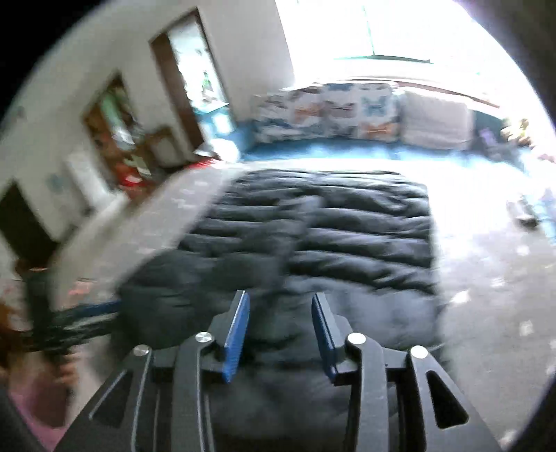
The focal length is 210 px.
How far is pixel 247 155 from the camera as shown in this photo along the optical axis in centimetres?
155.9

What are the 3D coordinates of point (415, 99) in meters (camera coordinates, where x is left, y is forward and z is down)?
(-0.993, 1.054, -1.024)

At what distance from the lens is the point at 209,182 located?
0.54 m

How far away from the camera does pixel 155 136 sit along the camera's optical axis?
2181mm

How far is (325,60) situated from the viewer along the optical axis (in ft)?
5.44

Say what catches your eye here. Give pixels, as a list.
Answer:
- jacket (348, 236)

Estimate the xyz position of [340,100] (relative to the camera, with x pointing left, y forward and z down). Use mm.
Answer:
(-473, 1334, -1071)

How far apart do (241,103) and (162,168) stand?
5.233ft

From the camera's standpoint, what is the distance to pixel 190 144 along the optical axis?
2.34 meters

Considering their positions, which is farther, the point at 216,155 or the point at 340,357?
the point at 216,155

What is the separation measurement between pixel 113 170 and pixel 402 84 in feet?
12.50

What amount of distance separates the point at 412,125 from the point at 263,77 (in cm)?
133.8

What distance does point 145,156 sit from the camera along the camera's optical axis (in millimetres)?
2438

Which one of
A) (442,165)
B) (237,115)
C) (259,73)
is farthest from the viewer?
(237,115)

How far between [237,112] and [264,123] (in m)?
0.46

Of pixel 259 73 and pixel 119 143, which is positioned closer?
pixel 259 73

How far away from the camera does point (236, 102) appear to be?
5.827 ft

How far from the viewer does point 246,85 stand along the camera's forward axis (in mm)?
1624
